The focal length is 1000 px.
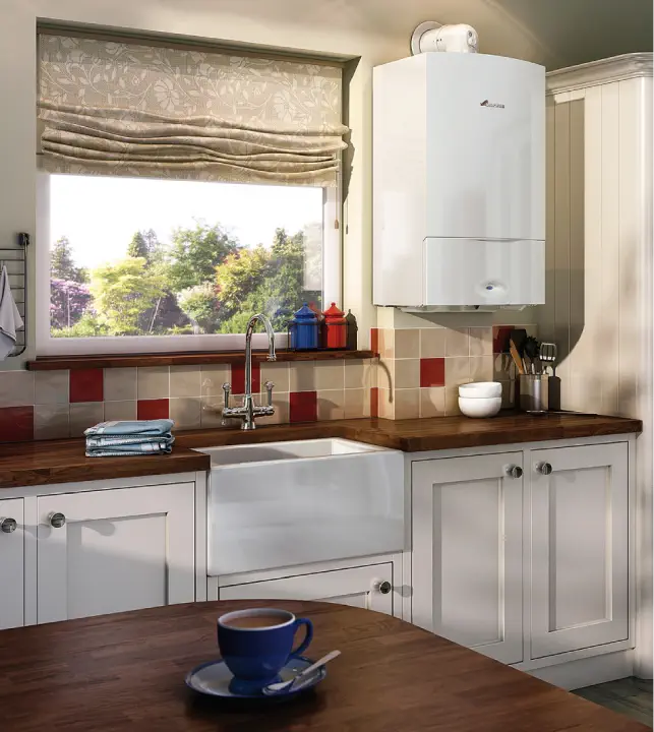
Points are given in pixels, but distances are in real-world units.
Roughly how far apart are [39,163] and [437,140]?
1.37 metres

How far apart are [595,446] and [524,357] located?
0.63 m

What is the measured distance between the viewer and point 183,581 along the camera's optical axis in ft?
9.26

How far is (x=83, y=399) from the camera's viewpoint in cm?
333

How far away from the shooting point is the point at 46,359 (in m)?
3.34

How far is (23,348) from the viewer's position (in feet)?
10.5

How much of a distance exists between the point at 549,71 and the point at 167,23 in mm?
1635

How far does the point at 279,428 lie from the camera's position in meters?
3.51

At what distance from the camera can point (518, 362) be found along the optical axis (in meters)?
4.09

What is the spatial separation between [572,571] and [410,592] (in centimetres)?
73

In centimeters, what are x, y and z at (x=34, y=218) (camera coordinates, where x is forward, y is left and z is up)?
(321, 94, 47)

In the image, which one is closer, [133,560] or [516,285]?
[133,560]

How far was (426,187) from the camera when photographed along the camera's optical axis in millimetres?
3541

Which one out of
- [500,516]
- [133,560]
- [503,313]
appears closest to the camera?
[133,560]

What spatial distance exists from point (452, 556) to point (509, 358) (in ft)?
3.68

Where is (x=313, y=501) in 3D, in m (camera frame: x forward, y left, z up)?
(2.99, 0.04, -0.41)

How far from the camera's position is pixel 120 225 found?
3.51m

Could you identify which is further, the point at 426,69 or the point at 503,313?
the point at 503,313

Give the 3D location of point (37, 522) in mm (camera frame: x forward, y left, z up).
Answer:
(2637, 764, -411)

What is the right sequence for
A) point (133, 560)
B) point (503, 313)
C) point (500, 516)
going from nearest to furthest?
1. point (133, 560)
2. point (500, 516)
3. point (503, 313)

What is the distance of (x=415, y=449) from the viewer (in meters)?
3.21

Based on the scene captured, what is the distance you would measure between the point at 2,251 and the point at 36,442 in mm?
617
